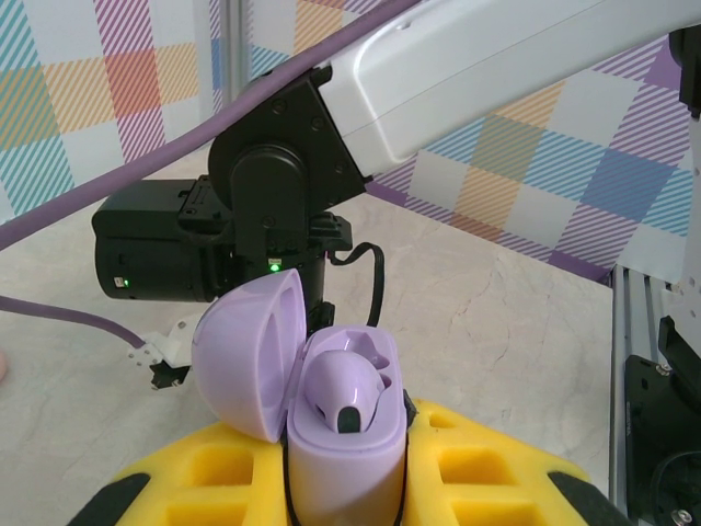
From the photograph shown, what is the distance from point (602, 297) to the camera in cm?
59.3

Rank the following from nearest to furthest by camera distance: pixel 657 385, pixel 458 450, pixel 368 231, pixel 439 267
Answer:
pixel 458 450, pixel 657 385, pixel 439 267, pixel 368 231

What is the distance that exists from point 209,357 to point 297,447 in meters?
0.019

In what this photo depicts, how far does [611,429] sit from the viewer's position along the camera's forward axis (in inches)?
16.59

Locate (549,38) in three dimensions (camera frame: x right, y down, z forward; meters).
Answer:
(0.083, -0.092, 0.173)

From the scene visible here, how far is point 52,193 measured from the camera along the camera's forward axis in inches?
23.50

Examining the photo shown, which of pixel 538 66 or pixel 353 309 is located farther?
pixel 353 309

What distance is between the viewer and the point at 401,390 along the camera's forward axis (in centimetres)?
7.9

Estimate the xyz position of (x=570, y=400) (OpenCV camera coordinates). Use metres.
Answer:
(0.233, 0.140, 0.440)

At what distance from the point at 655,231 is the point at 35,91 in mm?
861

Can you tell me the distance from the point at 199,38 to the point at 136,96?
162mm

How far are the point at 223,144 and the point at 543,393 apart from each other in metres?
0.408

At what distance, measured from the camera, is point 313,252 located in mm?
238

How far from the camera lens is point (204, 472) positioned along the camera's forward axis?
0.068 m

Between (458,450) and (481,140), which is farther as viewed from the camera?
(481,140)

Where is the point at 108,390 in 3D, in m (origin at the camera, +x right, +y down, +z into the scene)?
(-0.208, 0.111, 0.377)

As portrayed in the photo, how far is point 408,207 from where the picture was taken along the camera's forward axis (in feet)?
2.610

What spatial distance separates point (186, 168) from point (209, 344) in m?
0.712

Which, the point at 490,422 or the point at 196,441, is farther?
the point at 490,422

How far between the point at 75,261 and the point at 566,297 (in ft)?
2.053

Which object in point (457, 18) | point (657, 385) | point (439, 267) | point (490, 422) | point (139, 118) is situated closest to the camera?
point (457, 18)

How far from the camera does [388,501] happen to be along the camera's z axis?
0.068 m

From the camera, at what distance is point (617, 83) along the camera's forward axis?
560 mm
